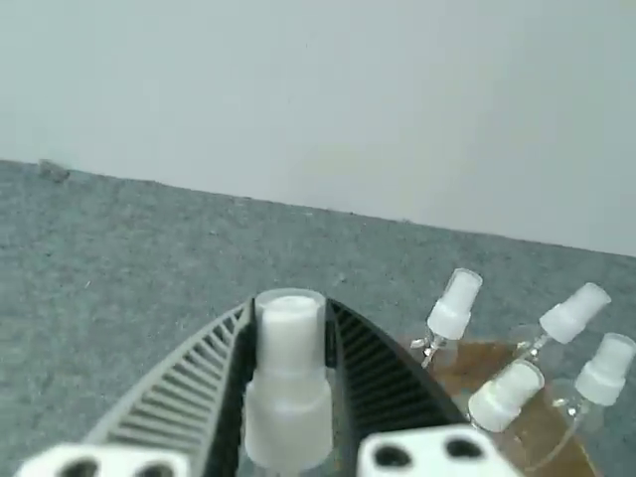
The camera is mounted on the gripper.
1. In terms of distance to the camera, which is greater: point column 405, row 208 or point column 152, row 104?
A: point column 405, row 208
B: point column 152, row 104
A
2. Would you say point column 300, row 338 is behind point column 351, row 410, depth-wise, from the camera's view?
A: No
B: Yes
B
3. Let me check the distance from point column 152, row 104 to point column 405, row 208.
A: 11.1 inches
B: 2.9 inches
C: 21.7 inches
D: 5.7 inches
A
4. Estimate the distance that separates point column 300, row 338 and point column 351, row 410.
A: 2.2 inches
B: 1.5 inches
B
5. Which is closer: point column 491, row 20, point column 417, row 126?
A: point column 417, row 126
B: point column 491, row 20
B
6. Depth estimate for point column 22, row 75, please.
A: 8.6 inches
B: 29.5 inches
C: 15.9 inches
C
